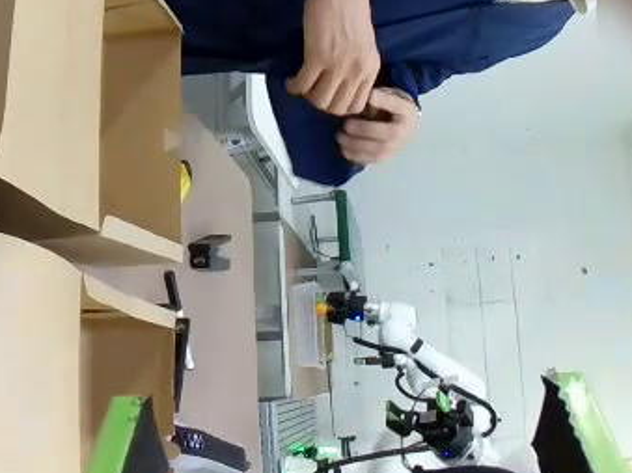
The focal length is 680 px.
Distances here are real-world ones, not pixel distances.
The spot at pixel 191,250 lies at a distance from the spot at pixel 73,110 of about 514 mm.
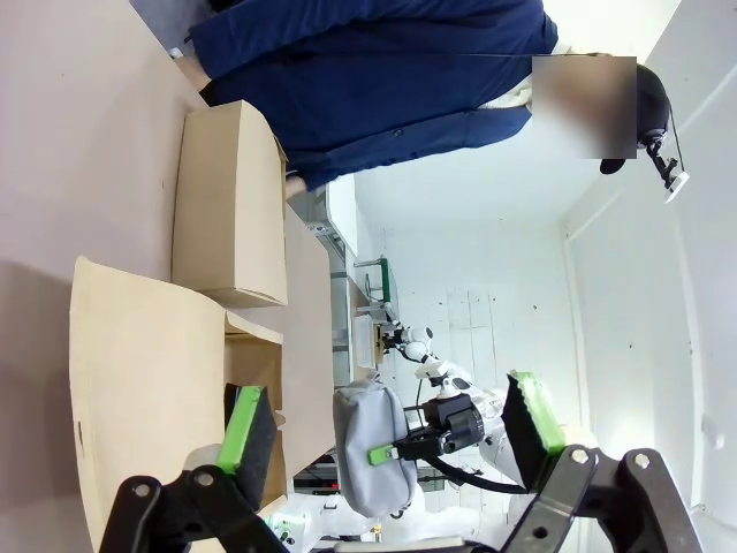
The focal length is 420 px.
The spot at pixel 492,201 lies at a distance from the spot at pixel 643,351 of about 1913 mm.
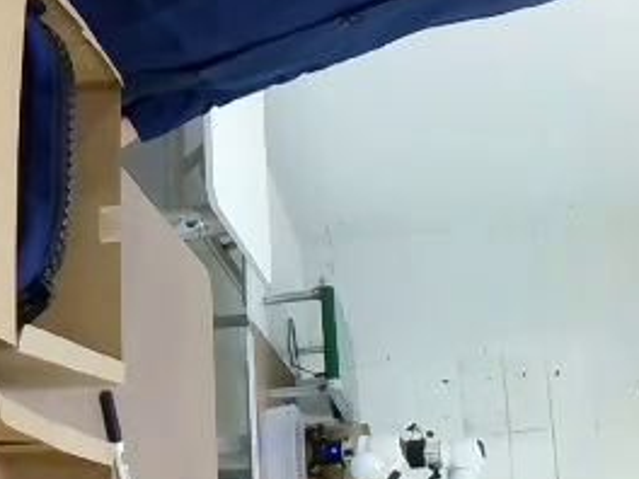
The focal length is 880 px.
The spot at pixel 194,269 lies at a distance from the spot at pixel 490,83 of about 2295 mm.
